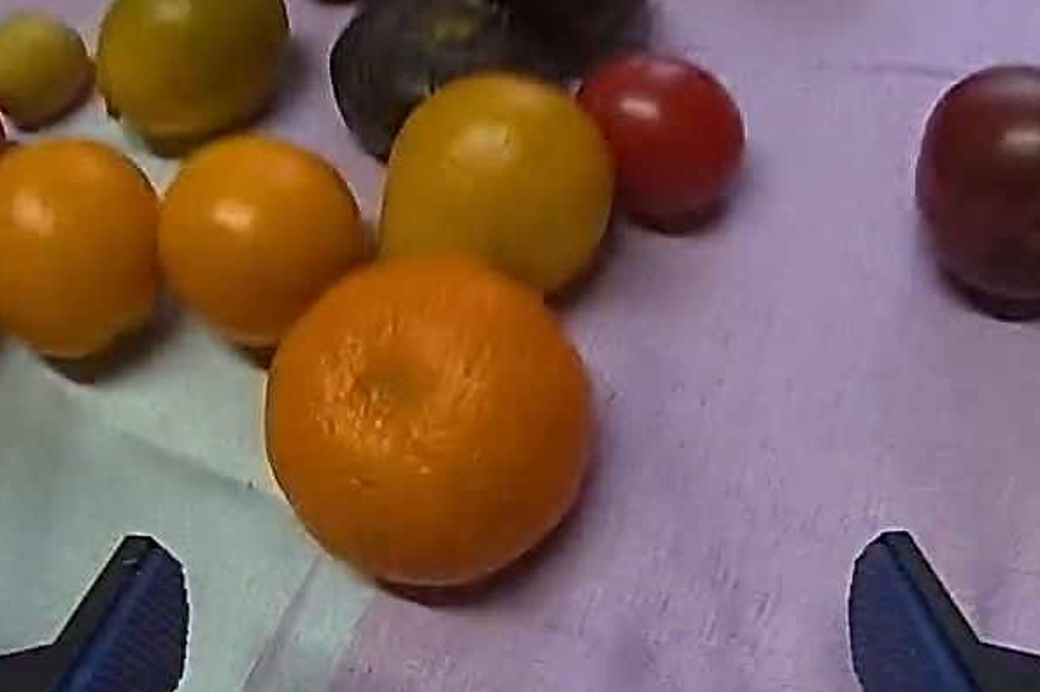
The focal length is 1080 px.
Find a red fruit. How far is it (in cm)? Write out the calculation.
Location: (667, 123)
Edges: (639, 53), (702, 219)
Apparent size = sqrt((702 - 639)**2 + (219 - 53)**2) = 178 px
True size ~ 3.1 cm
Distance = focal length * true size / apparent size = 1080 * 3.1 / 178 = 18.8 cm
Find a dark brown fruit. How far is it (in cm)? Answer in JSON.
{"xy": [1026, 186], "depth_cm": 15.4}
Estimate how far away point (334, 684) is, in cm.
14.6
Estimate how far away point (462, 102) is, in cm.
17.0
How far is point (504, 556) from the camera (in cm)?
14.0
